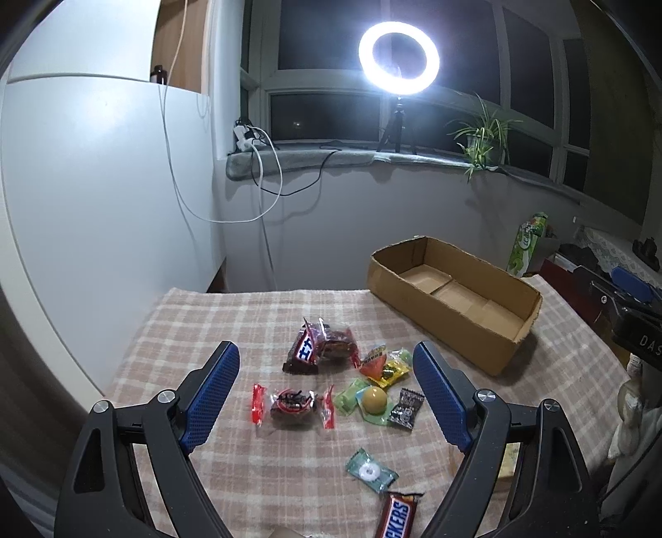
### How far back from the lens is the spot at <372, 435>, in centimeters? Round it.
It's about 20 centimeters away.

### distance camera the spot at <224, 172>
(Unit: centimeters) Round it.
It's 65 centimeters away.

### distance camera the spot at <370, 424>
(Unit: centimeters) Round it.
Close to 22 centimeters.

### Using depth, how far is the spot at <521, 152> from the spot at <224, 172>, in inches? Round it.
I get 76 inches.

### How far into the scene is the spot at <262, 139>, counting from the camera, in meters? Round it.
I'd estimate 0.71 meters.

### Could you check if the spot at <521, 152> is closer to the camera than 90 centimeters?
No.

